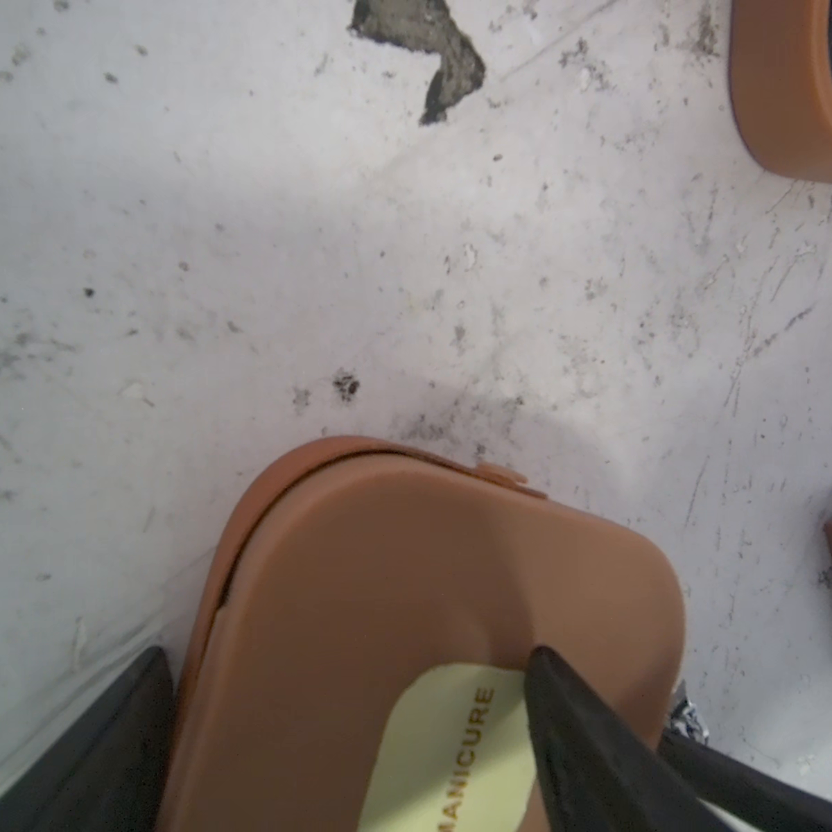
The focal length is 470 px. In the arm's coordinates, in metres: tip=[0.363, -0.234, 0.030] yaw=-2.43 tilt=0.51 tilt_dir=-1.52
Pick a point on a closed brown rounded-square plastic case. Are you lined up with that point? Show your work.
Closed brown rounded-square plastic case: pixel (419, 611)
Going straight down, the gripper lands at: (354, 675)
Gap right in the picture ≈ 0.009 m
Gap up in the picture ≈ 0.018 m
Picture right, in the arm's axes = (cos(yaw), sin(yaw)) = (cos(-2.43), sin(-2.43)) = (-0.757, -0.653)
Picture up, in the arm's axes = (-sin(yaw), cos(yaw)) = (0.653, -0.757)
Move = gap right × picture right + gap up × picture up = 0.009 × (-0.757, -0.653) + 0.018 × (0.653, -0.757) = (0.005, -0.020) m
Goal = tip + move = (0.363, -0.234) + (0.005, -0.020) = (0.368, -0.254) m
Distance to move = √(0.005² + (-0.020)²) = 0.021 m
Lined up (within 0.02 m)? 0.021 ≥ 0.02, so no
